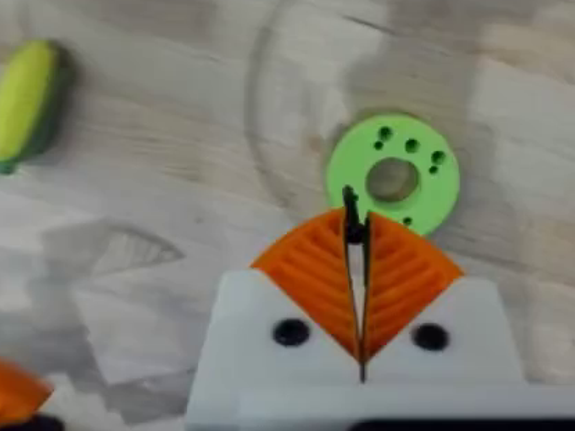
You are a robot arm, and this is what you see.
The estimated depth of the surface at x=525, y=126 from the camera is 0.32 metres.
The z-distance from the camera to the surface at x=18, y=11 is 0.34 metres.
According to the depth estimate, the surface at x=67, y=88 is 0.36 metres from the camera.
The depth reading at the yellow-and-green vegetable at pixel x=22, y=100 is 0.33 metres.
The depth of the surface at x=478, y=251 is 0.36 metres.
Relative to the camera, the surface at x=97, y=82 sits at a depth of 0.35 metres.
